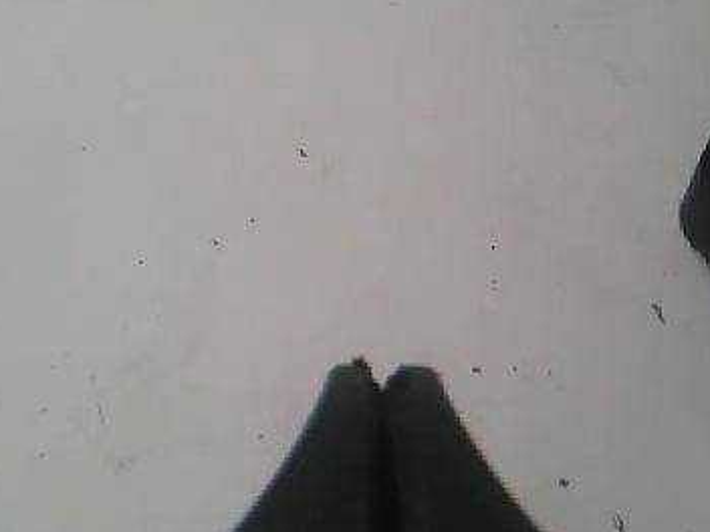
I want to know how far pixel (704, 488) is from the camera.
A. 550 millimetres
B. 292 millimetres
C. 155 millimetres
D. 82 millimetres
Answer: B
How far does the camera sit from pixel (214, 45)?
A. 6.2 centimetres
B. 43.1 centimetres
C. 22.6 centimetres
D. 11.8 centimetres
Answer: B
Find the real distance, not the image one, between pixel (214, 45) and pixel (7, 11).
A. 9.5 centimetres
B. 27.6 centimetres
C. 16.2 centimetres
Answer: A
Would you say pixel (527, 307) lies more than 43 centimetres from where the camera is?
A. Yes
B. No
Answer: B
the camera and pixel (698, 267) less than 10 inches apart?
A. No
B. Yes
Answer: A
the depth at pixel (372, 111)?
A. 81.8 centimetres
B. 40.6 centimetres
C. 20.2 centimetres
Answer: B
